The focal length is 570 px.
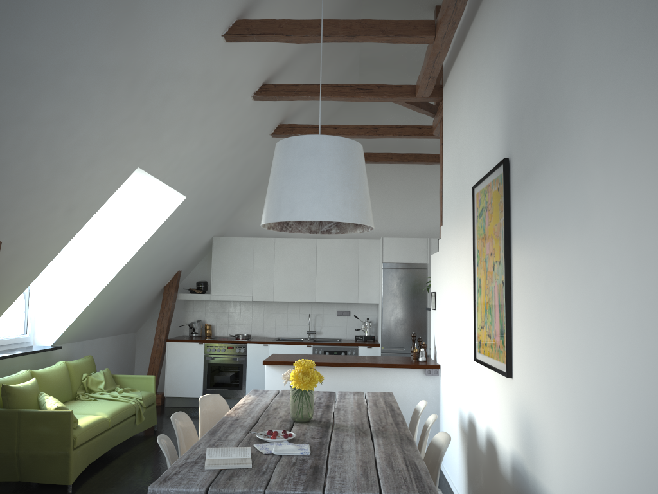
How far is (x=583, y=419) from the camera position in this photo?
2093 mm

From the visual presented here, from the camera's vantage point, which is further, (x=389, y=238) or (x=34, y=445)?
(x=389, y=238)

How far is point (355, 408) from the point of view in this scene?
3.87m

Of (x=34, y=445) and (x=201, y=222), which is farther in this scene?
(x=201, y=222)

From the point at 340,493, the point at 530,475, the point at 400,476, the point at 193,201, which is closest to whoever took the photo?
the point at 340,493

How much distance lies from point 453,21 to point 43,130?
2821 millimetres

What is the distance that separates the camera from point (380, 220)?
8.59 metres

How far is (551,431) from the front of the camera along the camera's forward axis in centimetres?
243

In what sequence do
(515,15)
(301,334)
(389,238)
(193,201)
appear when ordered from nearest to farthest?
(515,15) < (193,201) < (389,238) < (301,334)

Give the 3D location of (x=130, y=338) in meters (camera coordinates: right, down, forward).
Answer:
(-2.91, 1.33, 8.33)

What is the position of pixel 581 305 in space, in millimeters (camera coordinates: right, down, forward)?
(944, 220, 2128)

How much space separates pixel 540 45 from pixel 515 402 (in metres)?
1.76

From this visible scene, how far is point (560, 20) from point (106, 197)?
3.67 meters

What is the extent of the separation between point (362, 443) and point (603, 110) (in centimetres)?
194

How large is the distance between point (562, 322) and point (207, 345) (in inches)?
242

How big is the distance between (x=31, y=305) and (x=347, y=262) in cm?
401

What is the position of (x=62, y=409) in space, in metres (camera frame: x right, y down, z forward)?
(-2.12, 1.29, 4.52)

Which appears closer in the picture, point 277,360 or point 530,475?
point 530,475

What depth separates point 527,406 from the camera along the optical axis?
9.01 ft

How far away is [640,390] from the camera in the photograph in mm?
1689

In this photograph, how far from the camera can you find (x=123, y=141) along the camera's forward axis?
4282 millimetres

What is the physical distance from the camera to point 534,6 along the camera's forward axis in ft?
9.01

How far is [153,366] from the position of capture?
7.90 meters
